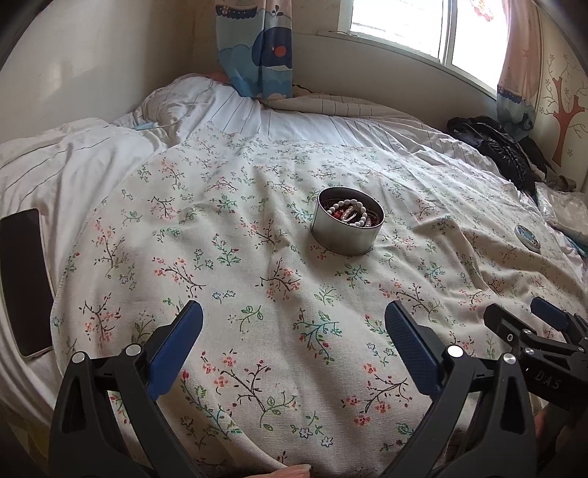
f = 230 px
From the viewpoint of this photo, the floral cloth at pixel 258,256 is 27.8 centimeters away.
Subtracting the depth of the point at 110,307 from that of the point at 456,282 gives 11.1 centimeters.
The distance between the lens and the point at 218,331 is 18.8 centimeters.
The point at 470,267 appears at a camera distance of 27.5 centimeters.
The point at 240,291 is at a depth of 23.5 centimeters.
The distance between the camera and the point at 323,303 comes out to 21.5 centimeters.
The point at 347,342 appears at a camera distance of 17.6 centimeters.
